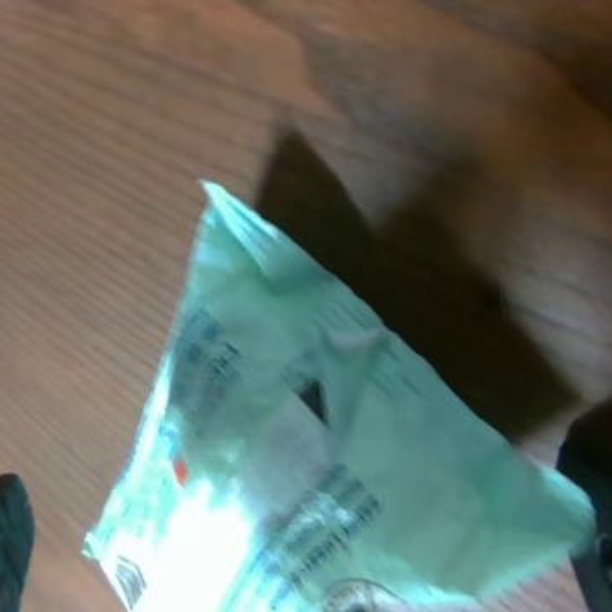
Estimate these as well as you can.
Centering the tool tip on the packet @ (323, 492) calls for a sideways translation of 8 mm to the right.
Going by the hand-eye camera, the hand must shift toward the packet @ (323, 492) up.
